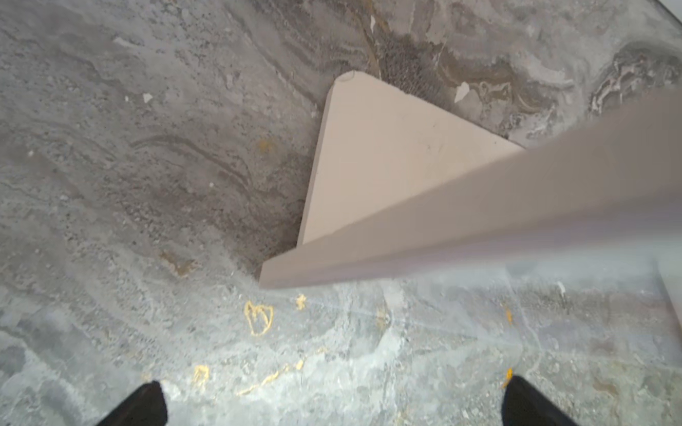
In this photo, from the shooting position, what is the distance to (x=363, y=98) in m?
0.168

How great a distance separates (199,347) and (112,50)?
0.121 meters

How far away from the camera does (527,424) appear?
0.085 m

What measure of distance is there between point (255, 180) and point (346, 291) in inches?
2.70

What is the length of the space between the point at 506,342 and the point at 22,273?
24.3 cm

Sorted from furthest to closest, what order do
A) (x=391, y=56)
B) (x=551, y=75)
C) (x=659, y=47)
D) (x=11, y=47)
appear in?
(x=659, y=47)
(x=551, y=75)
(x=391, y=56)
(x=11, y=47)

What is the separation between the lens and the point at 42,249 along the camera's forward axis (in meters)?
0.129

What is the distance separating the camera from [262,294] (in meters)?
0.160

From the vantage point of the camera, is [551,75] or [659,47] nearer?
[551,75]

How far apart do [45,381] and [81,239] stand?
0.173 feet

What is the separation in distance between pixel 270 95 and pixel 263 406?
135 millimetres

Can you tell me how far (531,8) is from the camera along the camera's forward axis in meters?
0.205

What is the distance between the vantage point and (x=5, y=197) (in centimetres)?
12.4

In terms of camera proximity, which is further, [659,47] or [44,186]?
[659,47]

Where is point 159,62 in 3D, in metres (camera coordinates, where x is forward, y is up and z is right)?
(0.138, 0.058, -0.075)

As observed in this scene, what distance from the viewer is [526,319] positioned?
0.221 m

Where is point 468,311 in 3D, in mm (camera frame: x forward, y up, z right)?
(204, -53, 73)

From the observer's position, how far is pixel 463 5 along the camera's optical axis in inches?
7.39

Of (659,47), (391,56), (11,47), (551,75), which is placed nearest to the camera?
(11,47)

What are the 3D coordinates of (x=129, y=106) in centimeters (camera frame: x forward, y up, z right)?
(13.5, 4.0, -8.6)

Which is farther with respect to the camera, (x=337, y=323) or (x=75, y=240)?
(x=337, y=323)

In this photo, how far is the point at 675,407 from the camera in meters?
0.285

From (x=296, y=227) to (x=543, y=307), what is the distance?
168mm
